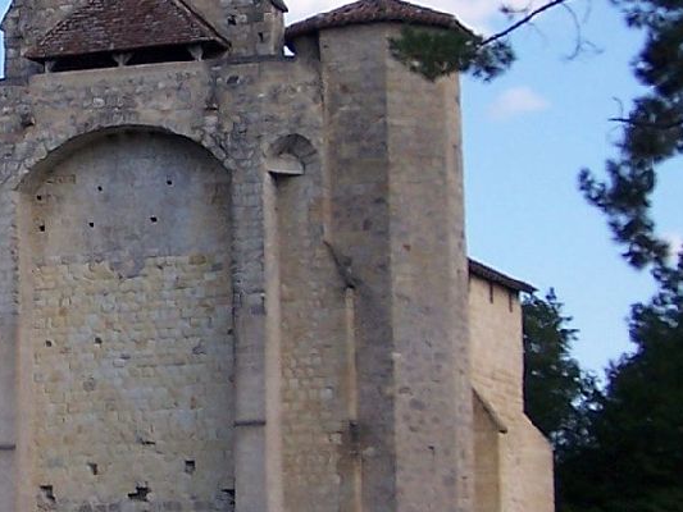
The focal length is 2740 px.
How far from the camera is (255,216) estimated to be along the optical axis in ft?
97.1

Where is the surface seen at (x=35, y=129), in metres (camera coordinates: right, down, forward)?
(-3.42, -1.41, 30.55)

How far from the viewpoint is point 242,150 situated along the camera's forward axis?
29.8 m

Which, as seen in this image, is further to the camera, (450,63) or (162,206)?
(162,206)

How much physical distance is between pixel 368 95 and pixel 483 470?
4481 mm

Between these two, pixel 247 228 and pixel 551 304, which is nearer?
pixel 247 228

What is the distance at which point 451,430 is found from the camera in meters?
29.7

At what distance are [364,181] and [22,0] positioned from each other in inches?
189

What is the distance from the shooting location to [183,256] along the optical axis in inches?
1191

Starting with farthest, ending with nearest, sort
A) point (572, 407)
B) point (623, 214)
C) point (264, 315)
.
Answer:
point (572, 407) → point (264, 315) → point (623, 214)

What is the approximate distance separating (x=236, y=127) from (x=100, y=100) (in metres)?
1.63

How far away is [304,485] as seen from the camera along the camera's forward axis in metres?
29.6

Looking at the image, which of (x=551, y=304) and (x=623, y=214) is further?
(x=551, y=304)

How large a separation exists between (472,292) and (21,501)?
5.84 m

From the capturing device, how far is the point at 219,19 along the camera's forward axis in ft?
102

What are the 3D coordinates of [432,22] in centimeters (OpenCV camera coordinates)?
(98, -253, 2993)

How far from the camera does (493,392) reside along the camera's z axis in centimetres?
3244

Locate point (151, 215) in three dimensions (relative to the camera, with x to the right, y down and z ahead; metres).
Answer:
(-2.10, -0.45, 30.47)

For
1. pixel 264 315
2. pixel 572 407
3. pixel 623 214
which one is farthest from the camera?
pixel 572 407

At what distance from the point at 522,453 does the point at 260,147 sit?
5.23 meters

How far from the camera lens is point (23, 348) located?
30443 mm

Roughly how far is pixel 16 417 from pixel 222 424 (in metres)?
2.34

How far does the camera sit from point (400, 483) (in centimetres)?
2936
